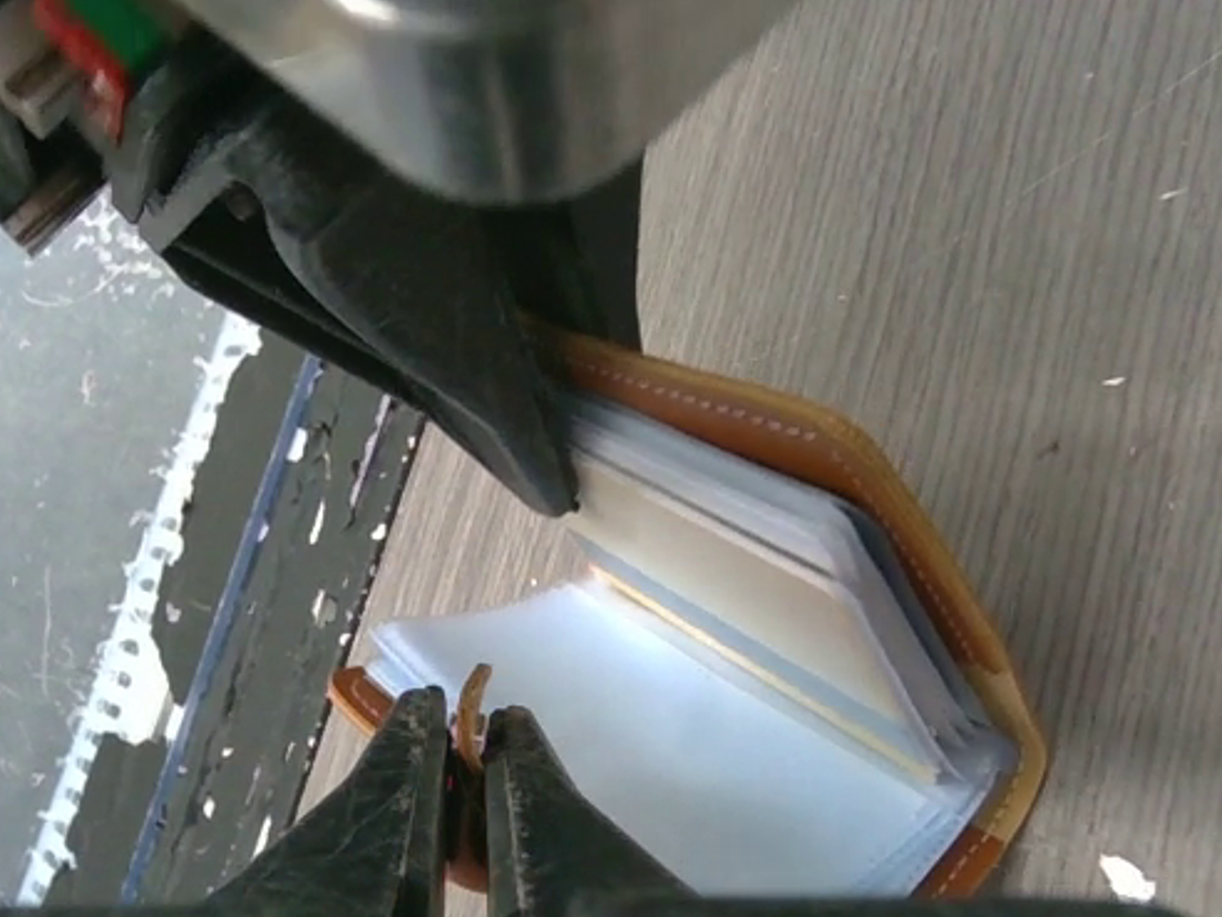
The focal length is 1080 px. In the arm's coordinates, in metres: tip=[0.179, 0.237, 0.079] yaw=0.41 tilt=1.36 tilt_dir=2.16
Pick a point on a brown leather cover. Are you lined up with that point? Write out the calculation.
Brown leather cover: at (746, 418)
Going straight down, the gripper lands at: (633, 789)
Gap right in the image ≈ 0.048 m
Gap up in the image ≈ 0.028 m
Image right, in the arm's axes = (cos(yaw), sin(yaw)) = (cos(0.41), sin(0.41)) = (0.917, 0.399)
Image up, in the arm's axes = (-sin(yaw), cos(yaw)) = (-0.399, 0.917)
Move = gap right × image right + gap up × image up = 0.048 × (0.917, 0.399) + 0.028 × (-0.399, 0.917) = (0.033, 0.045) m
Target = tip + move = (0.179, 0.237) + (0.033, 0.045) = (0.212, 0.282) m
Length of the move = √(0.033² + 0.045²) = 0.056 m
Lined up (within 0.02 m)? 0.056 ≥ 0.02, so no
